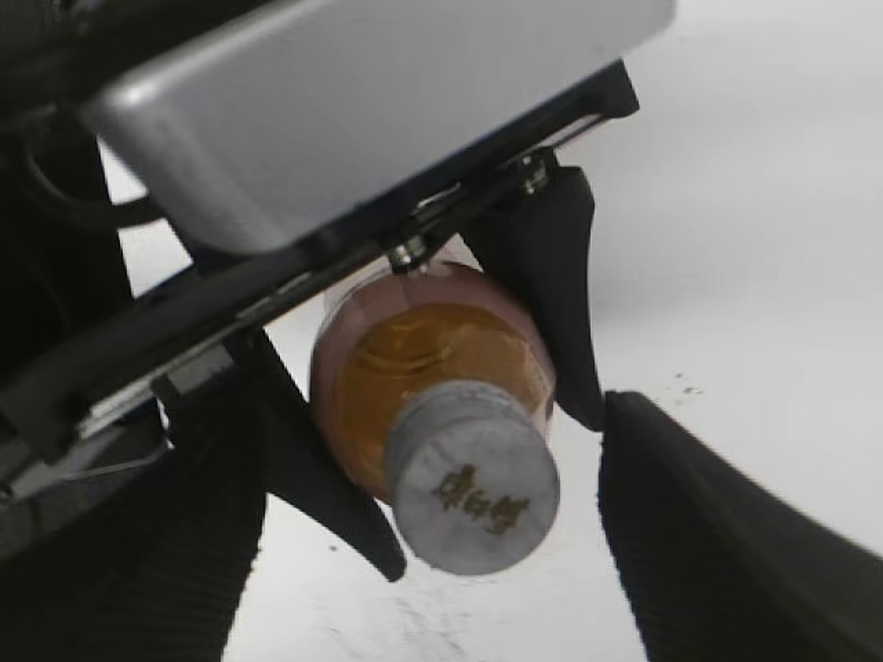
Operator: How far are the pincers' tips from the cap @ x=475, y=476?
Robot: Roughly 1.2cm
